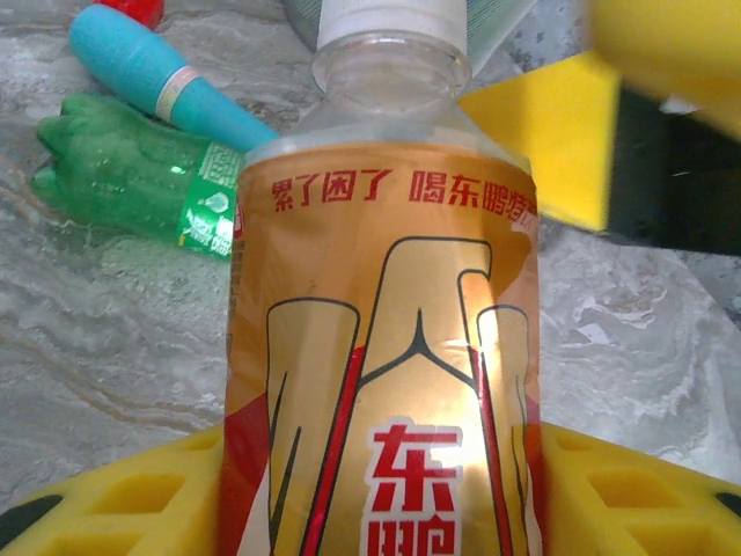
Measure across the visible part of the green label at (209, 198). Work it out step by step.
True size ~ 5.4 cm
Edge pixels: (203, 252), (216, 145)
Apparent size = sqrt((216 - 203)**2 + (252 - 145)**2) = 108 px
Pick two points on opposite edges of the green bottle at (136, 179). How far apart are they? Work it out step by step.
True size ~ 5.6 cm
Edge pixels: (124, 229), (152, 121)
Apparent size = sqrt((152 - 124)**2 + (229 - 121)**2) = 112 px
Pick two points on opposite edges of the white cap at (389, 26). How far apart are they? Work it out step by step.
True size ~ 2.8 cm
Edge pixels: (320, 26), (466, 26)
Apparent size = 466 - 320 = 146 px
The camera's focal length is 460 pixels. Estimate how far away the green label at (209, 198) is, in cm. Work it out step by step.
Distance = focal length * true size / apparent size = 460 * 5.4 / 108 = 23.0 cm
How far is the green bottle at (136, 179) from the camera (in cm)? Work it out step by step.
Distance = focal length * true size / apparent size = 460 * 5.6 / 112 = 23.0 cm
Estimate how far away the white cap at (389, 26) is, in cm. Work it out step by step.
Distance = focal length * true size / apparent size = 460 * 2.8 / 146 = 8.8 cm
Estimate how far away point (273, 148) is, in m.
0.067
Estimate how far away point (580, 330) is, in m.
0.381
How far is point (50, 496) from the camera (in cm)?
6.3
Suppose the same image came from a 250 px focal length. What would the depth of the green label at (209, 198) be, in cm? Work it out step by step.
Distance = focal length * true size / apparent size = 250 * 5.4 / 108 = 12.5 cm
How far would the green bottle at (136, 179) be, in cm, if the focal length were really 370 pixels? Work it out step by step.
Distance = focal length * true size / apparent size = 370 * 5.6 / 112 = 18.5 cm
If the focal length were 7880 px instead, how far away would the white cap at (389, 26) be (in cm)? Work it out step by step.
Distance = focal length * true size / apparent size = 7880 * 2.8 / 146 = 151.1 cm
